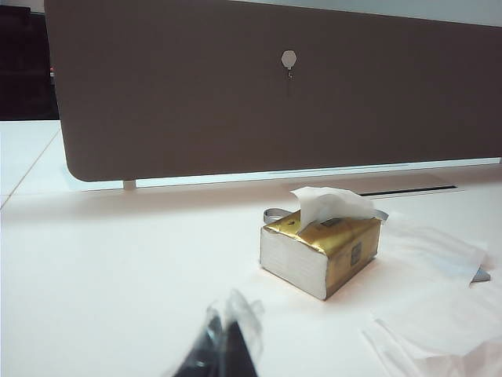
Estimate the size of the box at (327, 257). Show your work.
Physical span ≈ 15.1 cm
Edges: (260, 251), (370, 261)
Apparent span = √((370 − 260)² + (261 − 251)²) = 110 px
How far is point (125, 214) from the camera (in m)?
0.587
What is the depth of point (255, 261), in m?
0.472
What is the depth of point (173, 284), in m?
0.419
